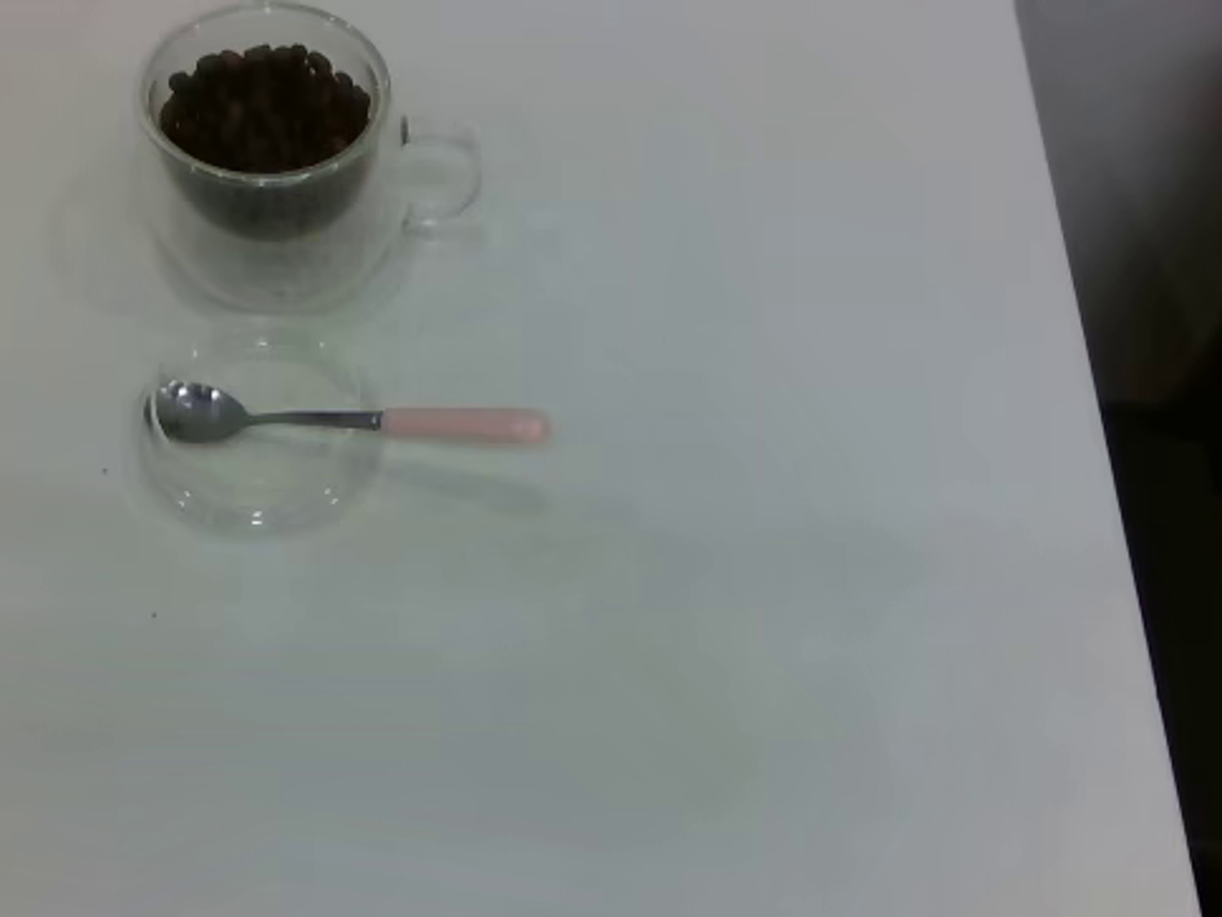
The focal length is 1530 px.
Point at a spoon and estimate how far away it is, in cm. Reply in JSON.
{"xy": [197, 414], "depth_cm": 54.7}
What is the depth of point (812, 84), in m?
0.64
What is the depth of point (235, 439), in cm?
54.5
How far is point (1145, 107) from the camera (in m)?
0.94
